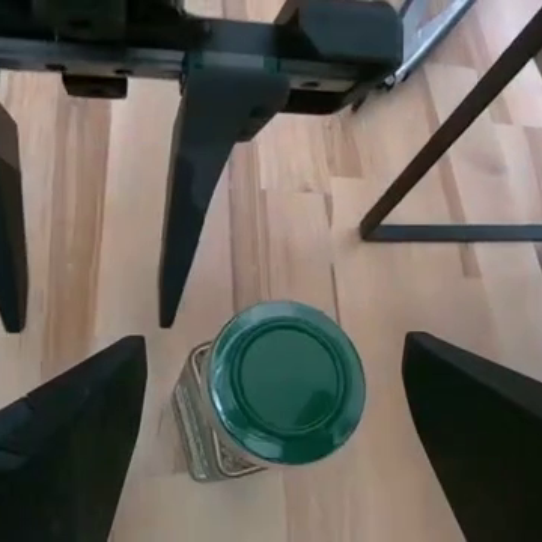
1. What's the remaining forward stroke to the green-lidded jar at pixel column 271, row 389 in inches?
0.7 in
2. Tell me the up/down offset of the green-lidded jar at pixel column 271, row 389 relative to the end effector's line of sight in the wrist image. Report lengths in inches.
down: 0.8 in
